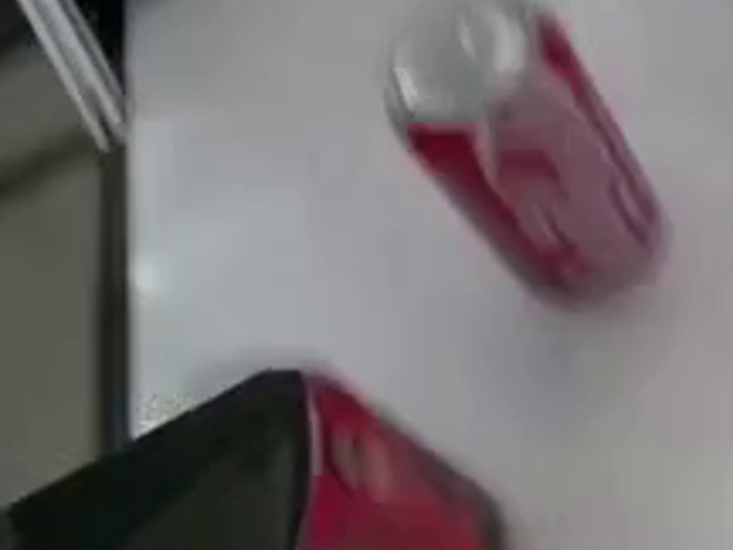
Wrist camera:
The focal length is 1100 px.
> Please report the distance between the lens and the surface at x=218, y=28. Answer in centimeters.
Estimated at 64 cm.
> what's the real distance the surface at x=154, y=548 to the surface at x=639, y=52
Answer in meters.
Best guess: 0.43 m.
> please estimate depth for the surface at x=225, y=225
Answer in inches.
About 22 in.
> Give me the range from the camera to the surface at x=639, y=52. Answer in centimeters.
The camera is 47 cm from the surface at x=639, y=52.
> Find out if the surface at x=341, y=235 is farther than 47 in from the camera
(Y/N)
N
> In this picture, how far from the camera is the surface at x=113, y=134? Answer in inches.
Looks like 25 in.
